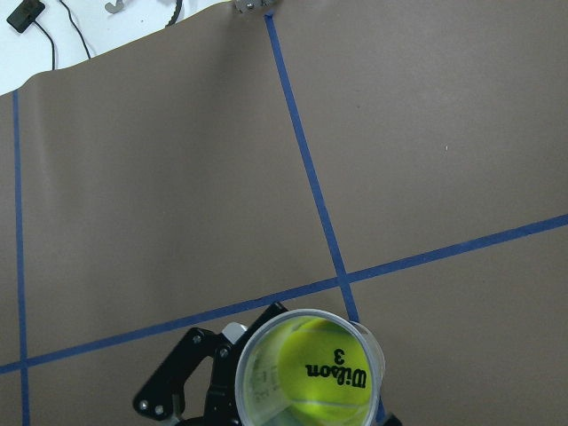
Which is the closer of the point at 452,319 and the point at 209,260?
the point at 452,319

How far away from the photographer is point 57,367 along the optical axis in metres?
0.483

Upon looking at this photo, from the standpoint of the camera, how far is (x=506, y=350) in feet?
1.235

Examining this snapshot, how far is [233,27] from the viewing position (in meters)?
0.544

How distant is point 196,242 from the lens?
0.479 meters

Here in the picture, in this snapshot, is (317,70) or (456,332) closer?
(456,332)

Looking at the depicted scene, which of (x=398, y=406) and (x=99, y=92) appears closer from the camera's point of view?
(x=398, y=406)

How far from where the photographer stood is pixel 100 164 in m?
0.541

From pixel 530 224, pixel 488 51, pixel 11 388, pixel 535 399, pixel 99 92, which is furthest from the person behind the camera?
pixel 99 92

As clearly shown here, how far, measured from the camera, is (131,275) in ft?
1.604

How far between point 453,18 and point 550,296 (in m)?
0.322

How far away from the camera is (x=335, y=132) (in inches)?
18.58

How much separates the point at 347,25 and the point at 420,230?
269mm

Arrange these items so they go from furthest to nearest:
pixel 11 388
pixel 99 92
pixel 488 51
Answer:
1. pixel 99 92
2. pixel 11 388
3. pixel 488 51

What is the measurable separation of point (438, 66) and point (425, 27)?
54 millimetres

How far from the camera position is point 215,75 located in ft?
1.746

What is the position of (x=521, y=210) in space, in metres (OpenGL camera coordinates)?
(0.234, 0.001, -0.403)

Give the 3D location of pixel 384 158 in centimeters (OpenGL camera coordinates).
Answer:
(11.1, 5.8, -45.0)

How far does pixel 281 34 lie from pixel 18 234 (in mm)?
437

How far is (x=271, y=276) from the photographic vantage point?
44.8 centimetres

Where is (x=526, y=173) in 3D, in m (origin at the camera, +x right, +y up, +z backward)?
(0.244, 0.038, -0.411)

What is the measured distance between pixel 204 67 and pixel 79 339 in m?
0.372

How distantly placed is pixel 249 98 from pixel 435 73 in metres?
0.219
